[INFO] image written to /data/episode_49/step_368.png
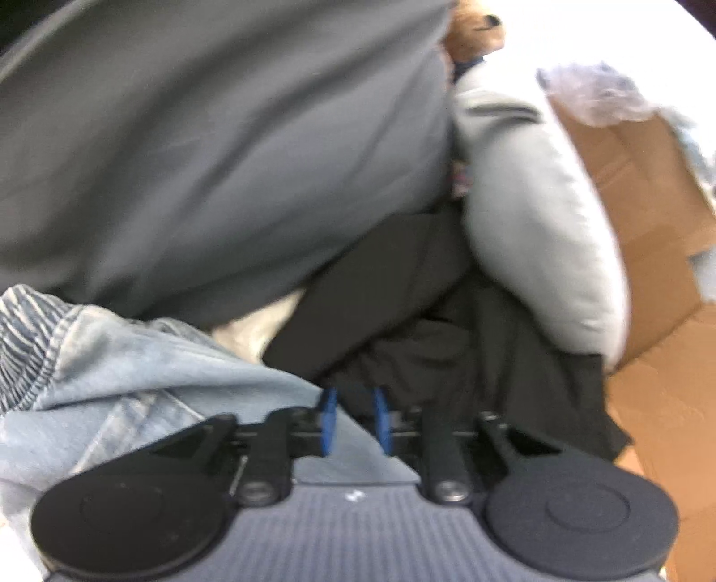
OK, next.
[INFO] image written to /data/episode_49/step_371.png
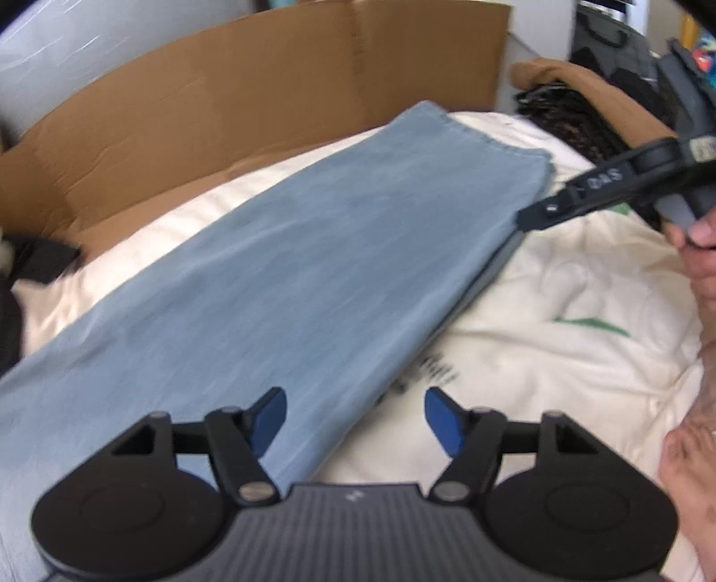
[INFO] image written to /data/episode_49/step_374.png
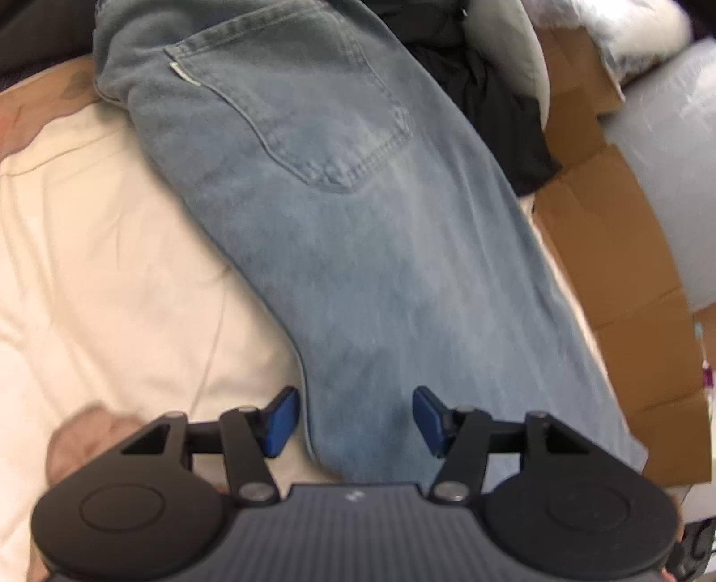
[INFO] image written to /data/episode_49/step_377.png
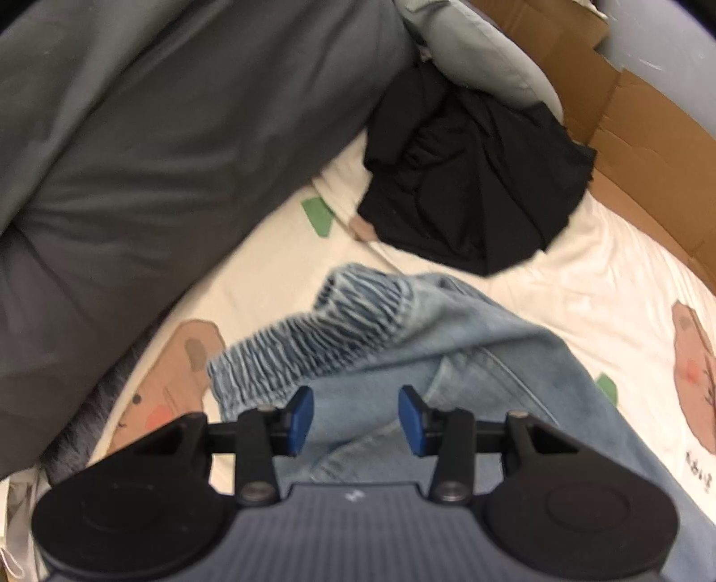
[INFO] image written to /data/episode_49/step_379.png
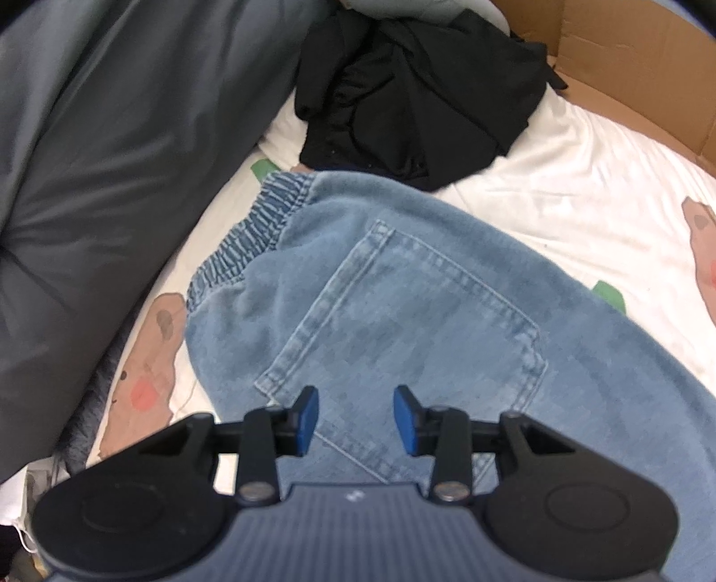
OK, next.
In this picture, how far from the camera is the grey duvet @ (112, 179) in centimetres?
Looks like 23.2cm.
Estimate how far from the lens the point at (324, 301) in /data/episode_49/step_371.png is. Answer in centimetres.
The point at (324, 301) in /data/episode_49/step_371.png sits about 23.5cm away.
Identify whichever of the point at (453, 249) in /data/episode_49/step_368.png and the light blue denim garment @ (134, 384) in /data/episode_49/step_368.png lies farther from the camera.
The point at (453, 249) in /data/episode_49/step_368.png is more distant.
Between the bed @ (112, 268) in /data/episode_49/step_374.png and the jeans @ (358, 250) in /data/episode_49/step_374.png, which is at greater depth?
Farther: the jeans
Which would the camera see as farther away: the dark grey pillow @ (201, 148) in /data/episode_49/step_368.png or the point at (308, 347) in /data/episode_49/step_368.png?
Farther: the point at (308, 347) in /data/episode_49/step_368.png
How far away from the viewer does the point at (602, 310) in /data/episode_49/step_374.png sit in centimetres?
Depth: 46.2cm.
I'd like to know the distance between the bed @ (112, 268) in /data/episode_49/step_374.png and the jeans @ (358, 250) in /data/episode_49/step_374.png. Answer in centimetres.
It's about 12.8cm.
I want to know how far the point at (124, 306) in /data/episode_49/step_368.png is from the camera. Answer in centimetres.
I'd say 17.2cm.
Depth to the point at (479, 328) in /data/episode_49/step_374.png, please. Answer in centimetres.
23.9cm, roughly.
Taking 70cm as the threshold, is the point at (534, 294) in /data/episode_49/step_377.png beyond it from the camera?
No.
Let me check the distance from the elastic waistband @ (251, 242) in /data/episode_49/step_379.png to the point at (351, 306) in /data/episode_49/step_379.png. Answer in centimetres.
Estimated: 10.0cm.
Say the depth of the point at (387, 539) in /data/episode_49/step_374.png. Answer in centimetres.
4.7cm.
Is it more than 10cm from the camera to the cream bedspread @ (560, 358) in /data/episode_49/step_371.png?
Yes.
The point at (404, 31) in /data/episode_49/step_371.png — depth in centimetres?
The point at (404, 31) in /data/episode_49/step_371.png sits about 31.3cm away.
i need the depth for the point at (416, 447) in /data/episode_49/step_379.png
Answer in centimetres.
It's 9.2cm away.
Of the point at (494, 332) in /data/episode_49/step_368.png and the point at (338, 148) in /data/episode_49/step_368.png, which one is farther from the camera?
My answer is the point at (494, 332) in /data/episode_49/step_368.png.
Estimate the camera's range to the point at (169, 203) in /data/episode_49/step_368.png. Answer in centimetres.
The point at (169, 203) in /data/episode_49/step_368.png sits about 14.6cm away.
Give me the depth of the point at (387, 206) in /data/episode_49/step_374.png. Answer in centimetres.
The depth is 20.5cm.
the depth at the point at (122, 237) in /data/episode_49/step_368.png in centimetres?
Its depth is about 14.1cm.
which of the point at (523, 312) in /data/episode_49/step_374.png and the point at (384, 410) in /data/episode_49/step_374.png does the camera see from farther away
That would be the point at (523, 312) in /data/episode_49/step_374.png.
